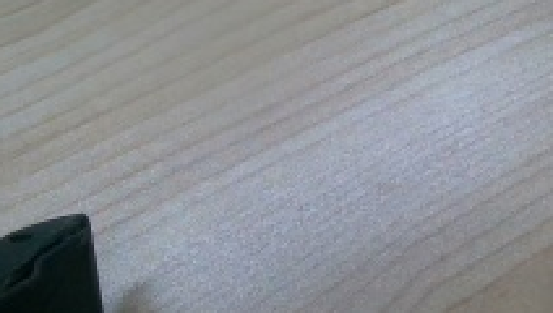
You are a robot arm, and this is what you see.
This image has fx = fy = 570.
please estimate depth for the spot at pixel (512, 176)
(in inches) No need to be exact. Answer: Roughly 4 inches
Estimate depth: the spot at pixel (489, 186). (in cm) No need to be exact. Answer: Roughly 11 centimetres
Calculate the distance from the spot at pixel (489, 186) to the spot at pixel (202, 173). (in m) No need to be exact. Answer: Roughly 0.06 metres
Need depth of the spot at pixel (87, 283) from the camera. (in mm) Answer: Roughly 81 millimetres
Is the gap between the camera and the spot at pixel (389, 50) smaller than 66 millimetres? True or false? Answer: False
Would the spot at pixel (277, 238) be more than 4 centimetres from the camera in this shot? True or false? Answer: True
